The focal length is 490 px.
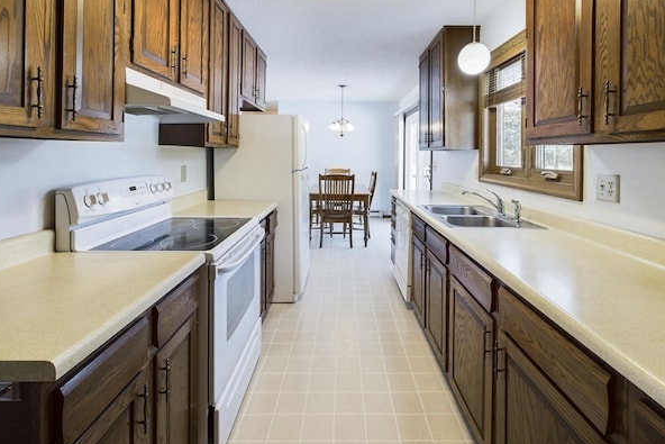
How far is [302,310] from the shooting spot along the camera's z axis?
3.84 m

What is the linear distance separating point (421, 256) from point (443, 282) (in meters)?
0.70

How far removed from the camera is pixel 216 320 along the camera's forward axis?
184 cm

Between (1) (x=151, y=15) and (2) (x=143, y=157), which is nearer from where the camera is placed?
(1) (x=151, y=15)

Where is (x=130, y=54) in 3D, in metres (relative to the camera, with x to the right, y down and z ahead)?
(-0.73, -0.61, 1.79)

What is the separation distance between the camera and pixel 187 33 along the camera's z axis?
2433 mm

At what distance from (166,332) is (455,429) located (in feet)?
4.44

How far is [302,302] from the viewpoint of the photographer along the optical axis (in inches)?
160

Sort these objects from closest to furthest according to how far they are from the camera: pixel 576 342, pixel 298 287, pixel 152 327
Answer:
pixel 576 342
pixel 152 327
pixel 298 287

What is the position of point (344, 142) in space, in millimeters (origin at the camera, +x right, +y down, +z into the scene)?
(230, -1541, 9457)

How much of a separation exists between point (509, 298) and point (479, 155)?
8.21 ft

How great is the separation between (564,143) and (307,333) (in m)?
2.19

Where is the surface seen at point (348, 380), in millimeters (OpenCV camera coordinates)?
(88, 850, 2604)

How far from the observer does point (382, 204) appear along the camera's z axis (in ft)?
31.4

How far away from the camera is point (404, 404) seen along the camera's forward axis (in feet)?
7.68

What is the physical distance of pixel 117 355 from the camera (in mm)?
1078

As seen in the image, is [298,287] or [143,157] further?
[298,287]

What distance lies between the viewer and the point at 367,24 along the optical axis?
3.87 meters

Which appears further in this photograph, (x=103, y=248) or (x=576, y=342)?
(x=103, y=248)

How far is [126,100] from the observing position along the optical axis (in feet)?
5.80

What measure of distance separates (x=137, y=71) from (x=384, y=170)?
7.85 m

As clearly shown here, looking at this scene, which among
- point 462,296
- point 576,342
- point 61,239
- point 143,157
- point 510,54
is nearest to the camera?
point 576,342

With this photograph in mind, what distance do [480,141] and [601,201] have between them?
6.12 ft
